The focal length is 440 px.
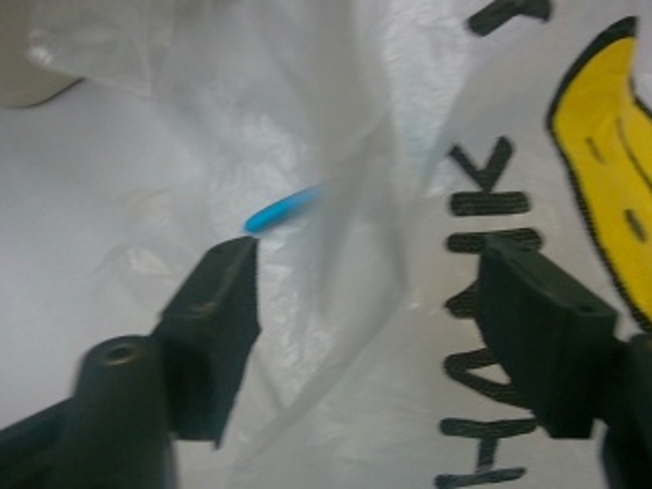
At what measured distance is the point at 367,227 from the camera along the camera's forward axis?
0.228 meters

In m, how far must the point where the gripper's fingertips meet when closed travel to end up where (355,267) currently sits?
0.106

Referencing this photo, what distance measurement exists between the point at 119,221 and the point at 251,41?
0.464 feet

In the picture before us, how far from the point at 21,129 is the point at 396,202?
0.229 meters

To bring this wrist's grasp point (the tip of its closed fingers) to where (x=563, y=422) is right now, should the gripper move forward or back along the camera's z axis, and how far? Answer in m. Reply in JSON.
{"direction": "back", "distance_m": 0.037}

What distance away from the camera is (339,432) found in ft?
0.629

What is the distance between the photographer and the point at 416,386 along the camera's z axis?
0.635ft

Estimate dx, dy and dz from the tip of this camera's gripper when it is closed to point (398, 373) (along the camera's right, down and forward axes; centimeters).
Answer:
(2.3, 4.9, 8.4)

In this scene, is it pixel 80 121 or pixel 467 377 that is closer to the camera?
pixel 467 377

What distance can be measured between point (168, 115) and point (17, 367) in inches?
6.27

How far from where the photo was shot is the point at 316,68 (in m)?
0.270

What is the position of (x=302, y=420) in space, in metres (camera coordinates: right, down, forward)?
(-0.010, 0.079, 0.198)

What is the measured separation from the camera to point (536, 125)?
0.835 ft

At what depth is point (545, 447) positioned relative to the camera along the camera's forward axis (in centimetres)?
18.6

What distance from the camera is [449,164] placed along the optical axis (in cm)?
24.2

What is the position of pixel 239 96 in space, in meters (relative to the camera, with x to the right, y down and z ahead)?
(-0.053, -0.091, 0.272)

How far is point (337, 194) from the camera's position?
9.43 inches

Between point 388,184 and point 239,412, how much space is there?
0.447 feet

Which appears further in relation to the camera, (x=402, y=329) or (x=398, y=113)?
(x=398, y=113)

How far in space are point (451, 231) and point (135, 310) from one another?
0.543 feet

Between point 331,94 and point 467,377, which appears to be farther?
point 331,94

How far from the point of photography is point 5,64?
0.241 m

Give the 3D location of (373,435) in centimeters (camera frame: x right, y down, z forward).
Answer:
(2.1, 8.2, 18.9)

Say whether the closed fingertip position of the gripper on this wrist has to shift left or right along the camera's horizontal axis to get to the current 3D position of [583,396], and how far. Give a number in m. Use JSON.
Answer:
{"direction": "right", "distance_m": 0.034}

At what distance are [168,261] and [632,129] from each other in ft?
0.892
